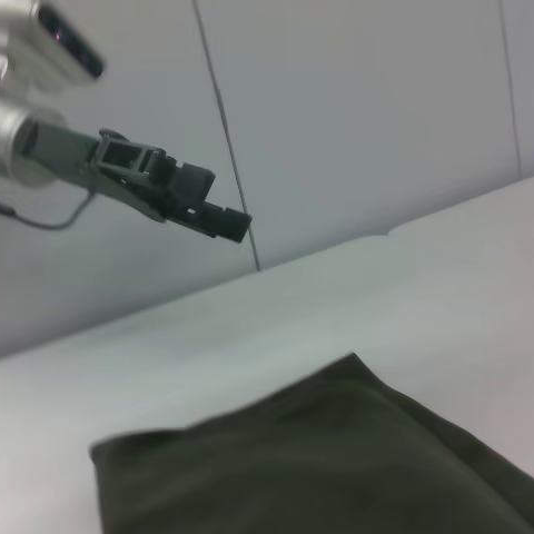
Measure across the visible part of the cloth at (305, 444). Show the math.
True size ≈ 28.2 cm
Edges: (97, 444), (483, 444)
Size in pixels = 483 - 97 = 386 px
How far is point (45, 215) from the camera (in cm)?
79.5
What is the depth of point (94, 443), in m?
0.551
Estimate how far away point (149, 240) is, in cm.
82.7
